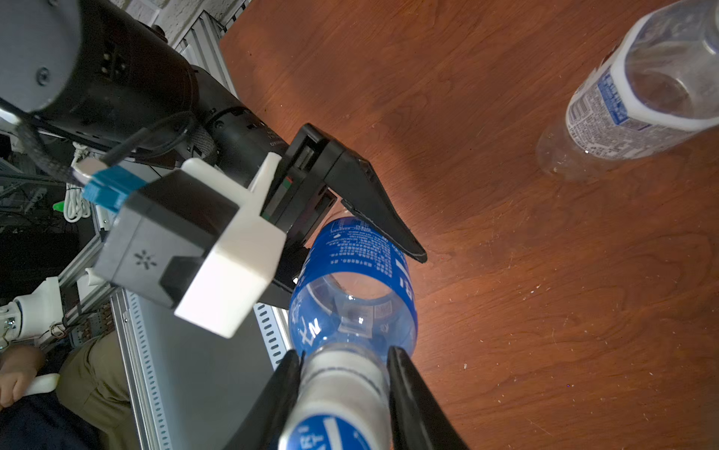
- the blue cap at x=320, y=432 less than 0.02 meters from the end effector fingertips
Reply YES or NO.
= NO
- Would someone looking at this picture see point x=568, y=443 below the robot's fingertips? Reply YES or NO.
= YES
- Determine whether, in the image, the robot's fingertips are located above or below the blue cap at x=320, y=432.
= above
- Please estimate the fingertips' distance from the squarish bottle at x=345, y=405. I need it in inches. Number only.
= 1.2
